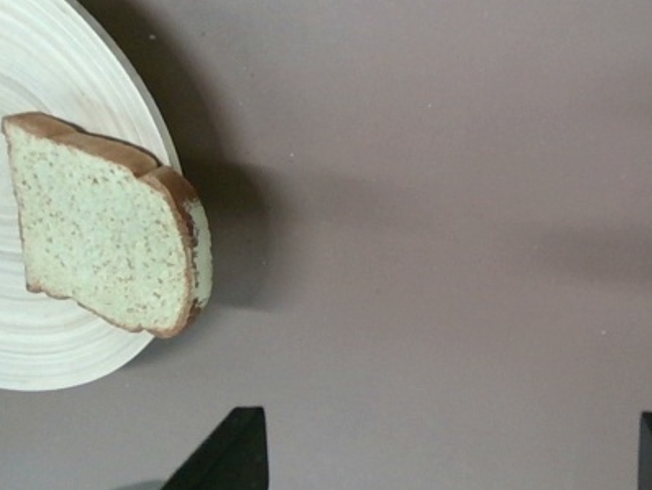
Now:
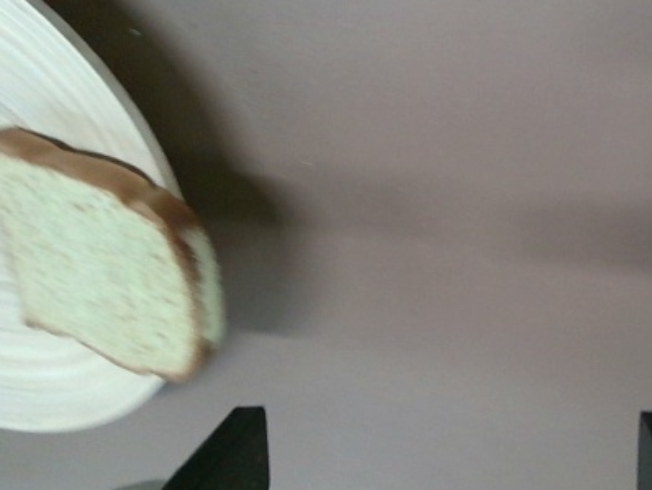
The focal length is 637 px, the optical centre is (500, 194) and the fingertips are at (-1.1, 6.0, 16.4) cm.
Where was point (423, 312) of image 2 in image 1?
[389, 293]
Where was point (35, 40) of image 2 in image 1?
[70, 38]
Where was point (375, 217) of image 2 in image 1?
[352, 207]
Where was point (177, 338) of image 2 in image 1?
[170, 296]
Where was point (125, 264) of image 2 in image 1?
[130, 230]
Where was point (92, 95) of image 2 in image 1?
[114, 86]
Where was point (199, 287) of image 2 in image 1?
[194, 250]
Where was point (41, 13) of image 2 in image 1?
[80, 15]
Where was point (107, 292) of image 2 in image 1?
[110, 256]
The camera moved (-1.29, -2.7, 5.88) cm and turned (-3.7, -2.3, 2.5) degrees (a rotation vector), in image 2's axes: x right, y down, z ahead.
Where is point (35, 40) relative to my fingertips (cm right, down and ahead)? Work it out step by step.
Same point in image 1: (70, 38)
Lens distortion: small
With the camera's turn undone = (70, 38) rotated by (3.7, 2.3, -2.5) degrees = (92, 17)
Parallax in x = 92 - 35 = 57 px
Pixels from centre = 92 - 500 = -408 px
Depth = (focal length * move right - pixels from centre * move ahead) / parallax = (637 * (-1.29) - (-408) * 5.88) / 57 = (-821.73 - (-2399.04)) / 57 = 1577.31 / 57 = 27.7 cm
Right of the camera ≈ -20.5 cm
Down from the camera ≈ -6.8 cm
From the fingertips = (right, down, depth) - fingertips = (-20.5, -6.8, 27.7) - (-1.1, 6.0, 16.4) = (-19.4, -12.8, 11.3) cm
Between the fingers? no
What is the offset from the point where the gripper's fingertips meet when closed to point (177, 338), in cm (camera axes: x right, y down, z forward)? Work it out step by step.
Same point in image 1: (170, 296)
Lens distortion: small
With the camera's turn undone = (170, 296) rotated by (3.7, 2.3, -2.5) degrees = (208, 266)
Parallax in y = 266 - 338 = -72 px
Pixels from centre = 266 - 194 = 72 px
Depth = (focal length * move down - pixels from centre * move ahead) / parallax = (637 * (-2.7) - 72 * 5.88) / (-72) = (-1719.9 - 423.36) / (-72) = -2143.26 / (-72) = 29.8 cm
Right of the camera ≈ -15.3 cm
Down from the camera ≈ 6.8 cm
From the fingertips = (right, down, depth) - fingertips = (-15.3, 6.8, 29.8) - (-1.1, 6.0, 16.4) = (-14.2, 0.8, 13.4) cm
Between the fingers? no
